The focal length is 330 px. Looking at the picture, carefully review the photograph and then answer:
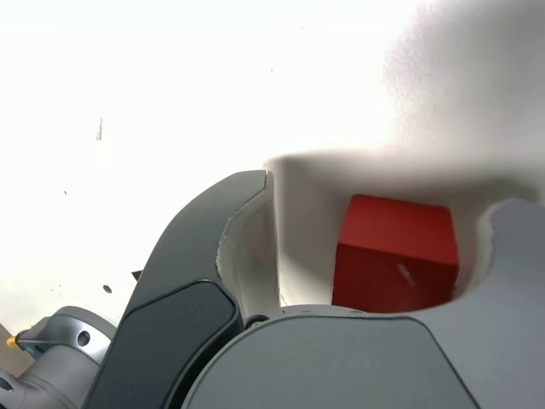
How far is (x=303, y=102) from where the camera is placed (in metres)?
0.14

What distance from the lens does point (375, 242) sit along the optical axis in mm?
118

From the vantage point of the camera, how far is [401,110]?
0.413ft

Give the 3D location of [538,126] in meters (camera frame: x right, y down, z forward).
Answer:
(0.092, -0.027, 0.113)

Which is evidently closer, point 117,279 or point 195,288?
point 195,288

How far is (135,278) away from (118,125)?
11.8 cm

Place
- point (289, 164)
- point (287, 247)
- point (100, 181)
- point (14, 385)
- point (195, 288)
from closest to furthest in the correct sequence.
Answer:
1. point (195, 288)
2. point (289, 164)
3. point (287, 247)
4. point (100, 181)
5. point (14, 385)

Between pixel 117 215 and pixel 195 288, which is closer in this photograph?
pixel 195 288

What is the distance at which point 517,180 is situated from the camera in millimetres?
124

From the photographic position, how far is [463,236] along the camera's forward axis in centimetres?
14.1

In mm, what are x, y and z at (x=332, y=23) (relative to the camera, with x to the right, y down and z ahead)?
(23, -66, 119)

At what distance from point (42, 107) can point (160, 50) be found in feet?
0.31

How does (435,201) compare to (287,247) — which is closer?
(435,201)

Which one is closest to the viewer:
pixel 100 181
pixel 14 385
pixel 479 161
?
pixel 479 161

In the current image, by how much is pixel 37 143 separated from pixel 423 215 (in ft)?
0.74

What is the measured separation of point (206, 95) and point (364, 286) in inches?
4.18

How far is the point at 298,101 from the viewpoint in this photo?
5.43 inches

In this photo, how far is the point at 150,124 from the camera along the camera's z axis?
0.17 m

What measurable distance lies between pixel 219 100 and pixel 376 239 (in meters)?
0.09

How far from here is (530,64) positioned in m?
0.11

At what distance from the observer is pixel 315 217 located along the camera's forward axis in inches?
6.43

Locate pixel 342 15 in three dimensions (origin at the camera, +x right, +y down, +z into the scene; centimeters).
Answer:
(2.6, -6.7, 11.7)
